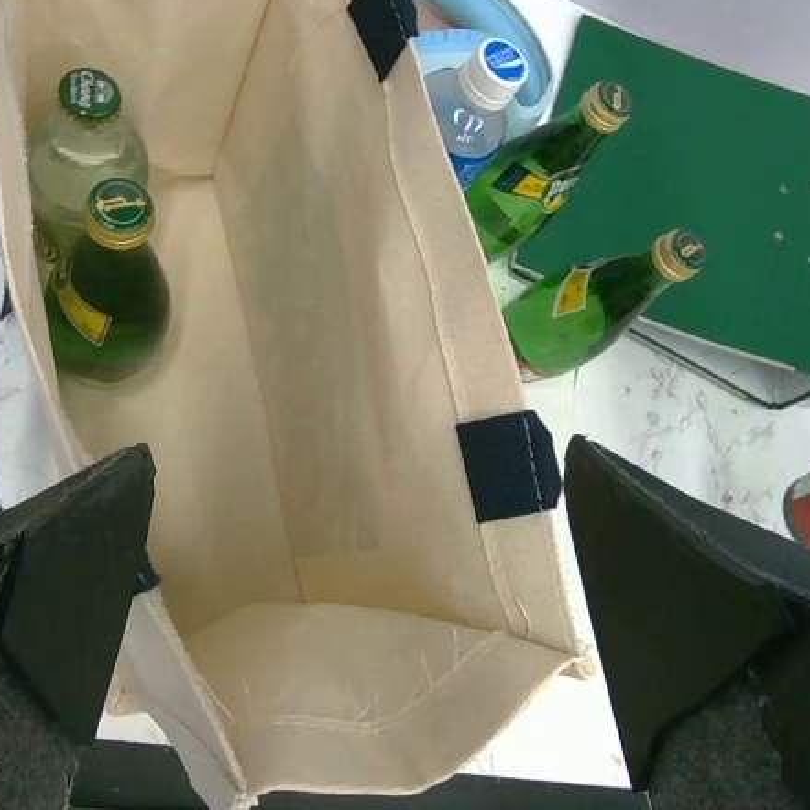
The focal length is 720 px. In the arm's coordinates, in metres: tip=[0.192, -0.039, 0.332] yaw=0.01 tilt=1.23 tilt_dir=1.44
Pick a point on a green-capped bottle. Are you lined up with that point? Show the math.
Green-capped bottle: at (107, 295)
Going straight down, the gripper lands at: (170, 564)
Gap right in the picture ≈ -0.053 m
Gap up in the picture ≈ 0.114 m
Picture right, in the arm's axes = (cos(yaw), sin(yaw)) = (cos(0.01), sin(0.01)) = (1.000, 0.010)
Picture up, in the arm's axes = (-sin(yaw), cos(yaw)) = (-0.010, 1.000)
Move = gap right × picture right + gap up × picture up = -0.053 × (1.000, 0.010) + 0.114 × (-0.010, 1.000) = (-0.054, 0.113) m
Target = tip + move = (0.192, -0.039) + (-0.054, 0.113) = (0.138, 0.074) m
Length of the move = √((-0.054)² + 0.113²) = 0.125 m
Lined up (within 0.02 m)? 0.125 ≥ 0.02, so no
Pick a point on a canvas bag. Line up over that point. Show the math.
Canvas bag: at (387, 645)
Going straight down, the gripper lands at: (170, 564)
Gap right in the picture ≈ 0.064 m
Gap up in the picture ≈ -0.041 m
Picture right, in the arm's axes = (cos(yaw), sin(yaw)) = (cos(0.01), sin(0.01)) = (1.000, 0.010)
Picture up, in the arm's axes = (-sin(yaw), cos(yaw)) = (-0.010, 1.000)
Move = gap right × picture right + gap up × picture up = 0.064 × (1.000, 0.010) + (-0.041) × (-0.010, 1.000) = (0.064, -0.040) m
Target = tip + move = (0.192, -0.039) + (0.064, -0.040) = (0.256, -0.079) m
Length of the move = √(0.064² + (-0.040)²) = 0.075 m
Lined up before the move (within 0.02 m)? 0.075 ≥ 0.02, so no
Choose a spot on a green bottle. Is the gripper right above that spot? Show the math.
Green bottle: at (567, 319)
Going straight down, the gripper lands at: (170, 564)
Gap right in the picture ≈ 0.233 m
Gap up in the picture ≈ 0.155 m
Picture right, in the arm's axes = (cos(yaw), sin(yaw)) = (cos(0.01), sin(0.01)) = (1.000, 0.010)
Picture up, in the arm's axes = (-sin(yaw), cos(yaw)) = (-0.010, 1.000)
Move = gap right × picture right + gap up × picture up = 0.233 × (1.000, 0.010) + 0.155 × (-0.010, 1.000) = (0.231, 0.157) m
Target = tip + move = (0.192, -0.039) + (0.231, 0.157) = (0.423, 0.118) m
Length of the move = √(0.231² + 0.157²) = 0.279 m
Lined up (within 0.02 m)? 0.279 ≥ 0.02, so no
